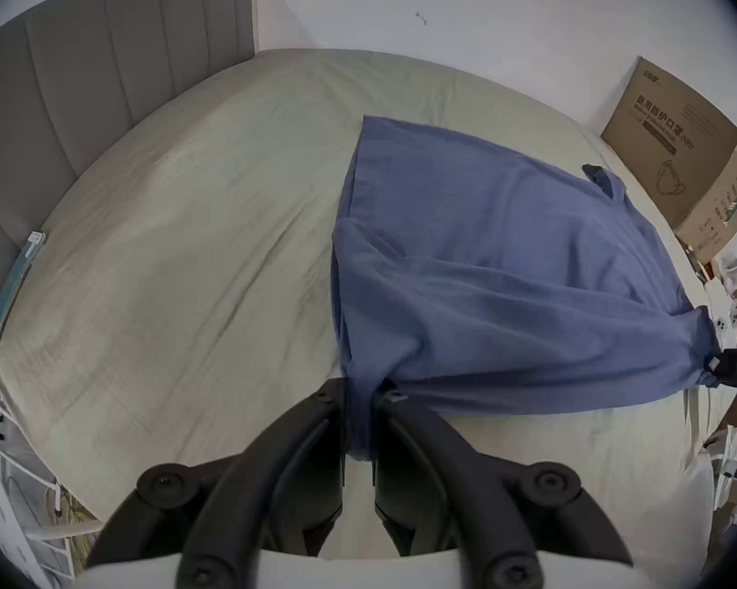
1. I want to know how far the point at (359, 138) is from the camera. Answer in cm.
About 27.4 cm from the camera.
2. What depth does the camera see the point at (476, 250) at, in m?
Maybe 0.205 m.
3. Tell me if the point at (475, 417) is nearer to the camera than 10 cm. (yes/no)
no
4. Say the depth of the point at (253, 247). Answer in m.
Close to 0.181 m.
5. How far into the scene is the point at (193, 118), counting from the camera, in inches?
Looks like 11.3 in.
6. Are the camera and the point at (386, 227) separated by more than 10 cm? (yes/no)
yes
